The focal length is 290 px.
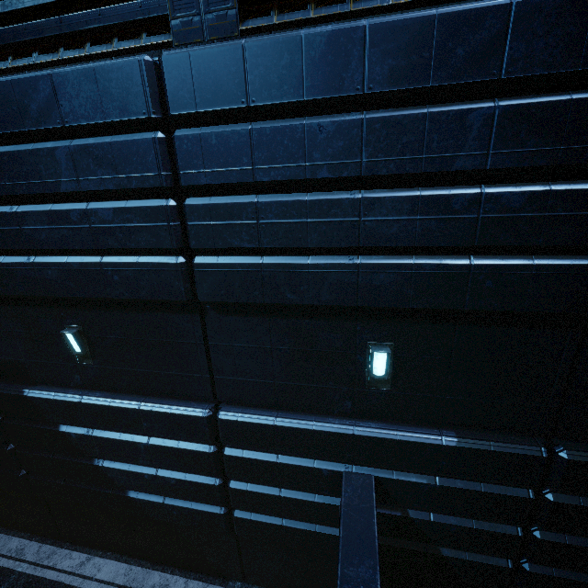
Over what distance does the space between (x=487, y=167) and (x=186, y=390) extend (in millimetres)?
6325

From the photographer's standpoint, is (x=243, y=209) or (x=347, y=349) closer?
(x=243, y=209)

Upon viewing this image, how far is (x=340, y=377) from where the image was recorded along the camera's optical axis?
17.3 feet

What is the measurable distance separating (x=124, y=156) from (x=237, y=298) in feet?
9.04

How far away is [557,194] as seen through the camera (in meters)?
3.57

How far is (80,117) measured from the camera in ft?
14.5

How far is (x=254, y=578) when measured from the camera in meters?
7.84

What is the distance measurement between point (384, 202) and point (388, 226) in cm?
33

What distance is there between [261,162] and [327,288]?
207 centimetres

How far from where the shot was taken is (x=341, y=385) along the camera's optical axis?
17.5 feet

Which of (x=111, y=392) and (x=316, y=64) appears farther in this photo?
(x=111, y=392)

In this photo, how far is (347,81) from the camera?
142 inches

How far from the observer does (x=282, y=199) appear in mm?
4246

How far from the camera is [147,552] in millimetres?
8477

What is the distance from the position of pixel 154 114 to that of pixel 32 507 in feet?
38.7

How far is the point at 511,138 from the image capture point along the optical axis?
11.4 feet

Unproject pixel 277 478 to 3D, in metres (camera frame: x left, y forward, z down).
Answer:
(0.33, 6.12, 3.84)

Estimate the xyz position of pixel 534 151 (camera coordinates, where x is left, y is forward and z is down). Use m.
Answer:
(-2.84, 3.48, -1.69)

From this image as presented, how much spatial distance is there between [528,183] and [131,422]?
8206 millimetres

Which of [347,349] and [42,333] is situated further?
[42,333]

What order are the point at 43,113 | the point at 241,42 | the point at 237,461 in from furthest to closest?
1. the point at 237,461
2. the point at 43,113
3. the point at 241,42

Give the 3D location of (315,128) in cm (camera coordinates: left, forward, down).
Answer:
(-28, 386, -217)

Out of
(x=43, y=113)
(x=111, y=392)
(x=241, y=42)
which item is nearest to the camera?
(x=241, y=42)
